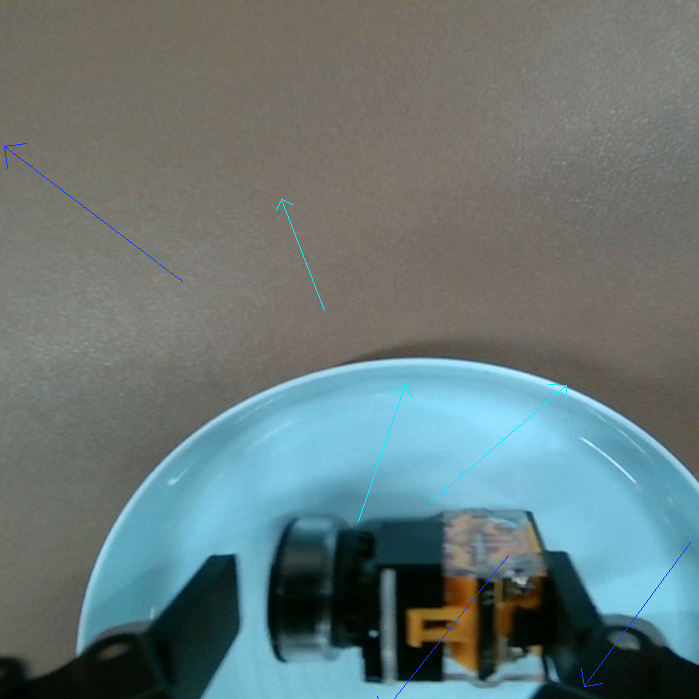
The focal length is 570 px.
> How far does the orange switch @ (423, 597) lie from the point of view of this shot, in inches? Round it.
approx. 5 inches
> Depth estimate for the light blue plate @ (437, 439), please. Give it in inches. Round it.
approx. 6 inches
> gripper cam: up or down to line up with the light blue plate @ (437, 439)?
up
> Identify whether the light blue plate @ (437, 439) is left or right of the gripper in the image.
right
